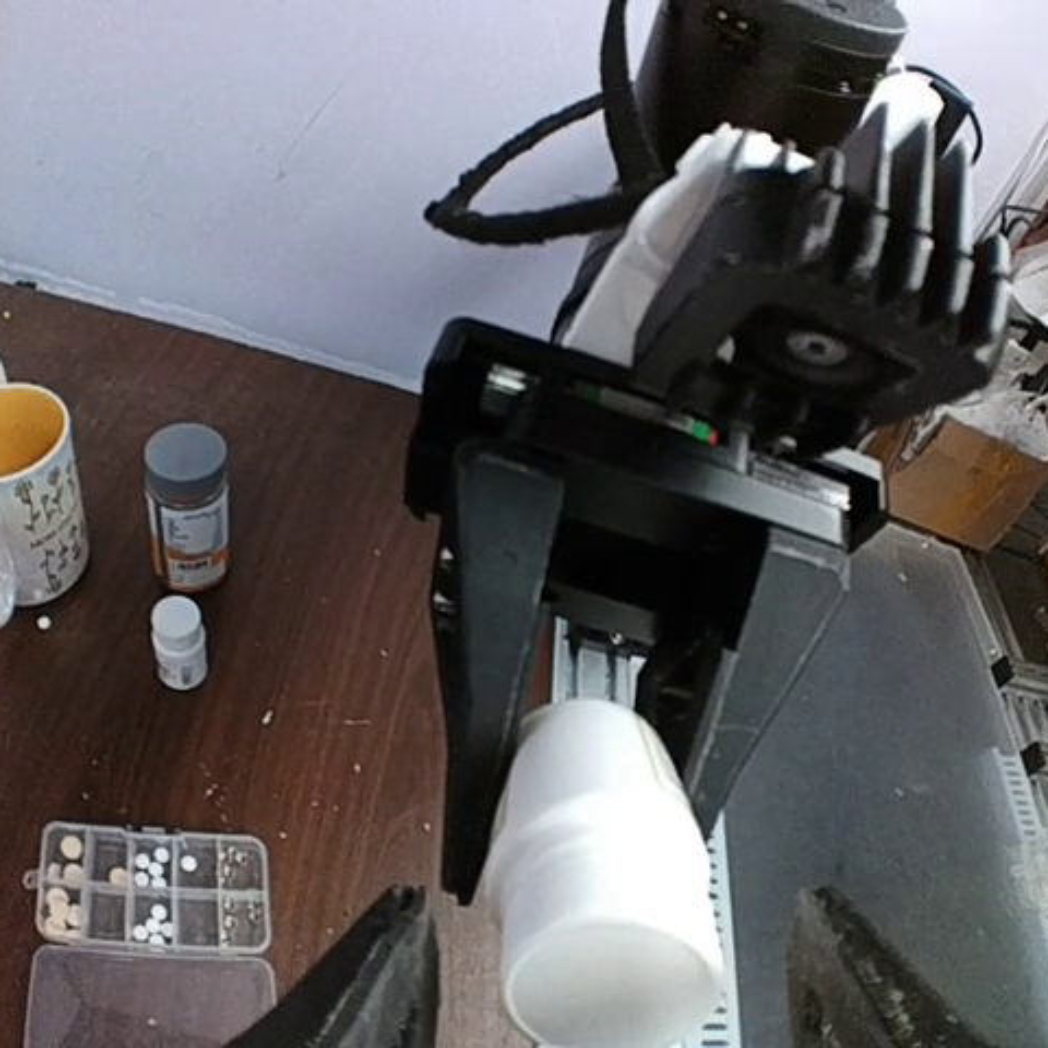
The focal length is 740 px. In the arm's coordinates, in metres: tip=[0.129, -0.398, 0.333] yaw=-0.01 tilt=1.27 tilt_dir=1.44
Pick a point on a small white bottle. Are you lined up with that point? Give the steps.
Small white bottle: pixel (177, 623)
Going straight down, the gripper lands at: (615, 927)
Offset right in the image ≈ -0.168 m
Offset up in the image ≈ 0.204 m
Image right, in the arm's axes = (cos(yaw), sin(yaw)) = (cos(-0.01), sin(-0.01)) = (1.000, -0.010)
Image up, in the arm's axes = (-sin(yaw), cos(yaw)) = (0.010, 1.000)
Move = offset right × image right + offset up × image up = -0.168 × (1.000, -0.010) + 0.204 × (0.010, 1.000) = (-0.166, 0.206) m
Target = tip + move = (0.129, -0.398) + (-0.166, 0.206) = (-0.037, -0.192) m
Length of the move = √((-0.166)² + 0.206²) = 0.265 m
Lined up (within 0.02 m)? 0.265 ≥ 0.02, so no
